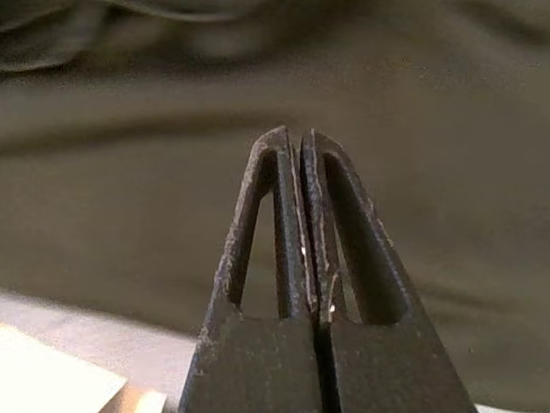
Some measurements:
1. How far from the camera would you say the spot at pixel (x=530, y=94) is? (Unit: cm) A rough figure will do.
30
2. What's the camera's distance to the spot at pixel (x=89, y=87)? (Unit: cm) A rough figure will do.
32
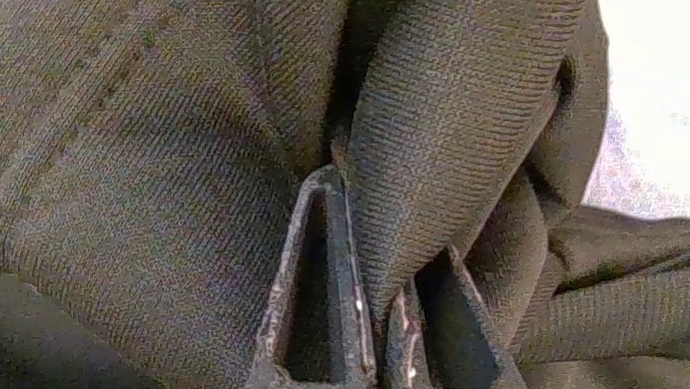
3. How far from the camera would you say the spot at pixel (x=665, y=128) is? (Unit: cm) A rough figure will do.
29
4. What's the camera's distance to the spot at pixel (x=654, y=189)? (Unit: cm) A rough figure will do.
28
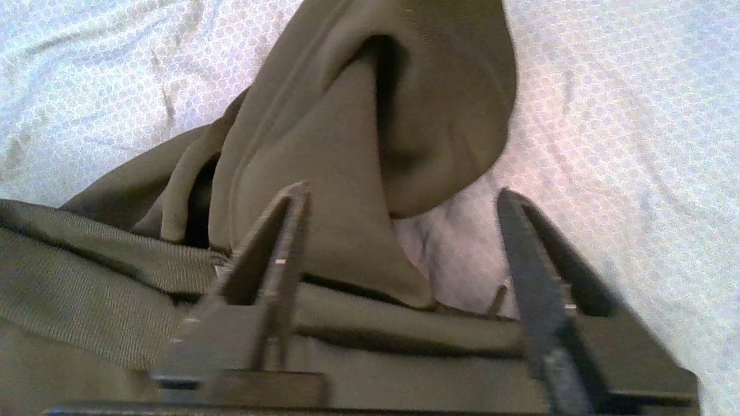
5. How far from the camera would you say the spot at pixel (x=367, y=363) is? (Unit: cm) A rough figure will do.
19
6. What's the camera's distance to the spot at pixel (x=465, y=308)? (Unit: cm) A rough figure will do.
24
